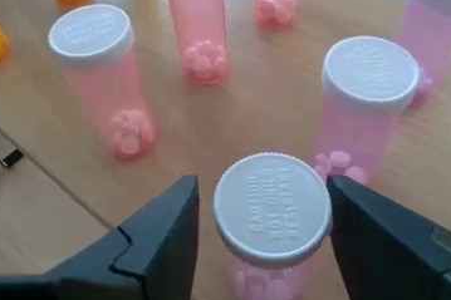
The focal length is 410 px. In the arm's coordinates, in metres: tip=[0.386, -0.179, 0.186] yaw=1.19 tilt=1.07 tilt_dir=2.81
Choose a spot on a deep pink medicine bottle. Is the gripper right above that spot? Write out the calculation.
Deep pink medicine bottle: pixel (269, 232)
Going straight down, the gripper lands at: (270, 190)
Offset right in the picture ≈ -0.001 m
Offset up in the picture ≈ -0.019 m
Picture right, in the arm's axes = (cos(yaw), sin(yaw)) = (cos(1.19), sin(1.19)) = (0.372, 0.928)
Picture up, in the arm's axes = (-sin(yaw), cos(yaw)) = (-0.928, 0.372)
Move = offset right × picture right + offset up × picture up = -0.001 × (0.372, 0.928) + (-0.019) × (-0.928, 0.372) = (0.017, -0.008) m
Target = tip + move = (0.386, -0.179) + (0.017, -0.008) = (0.403, -0.187) m
Length of the move = √(0.017² + (-0.008)²) = 0.019 m
Lined up (within 0.02 m)? 0.019 < 0.02, so yes
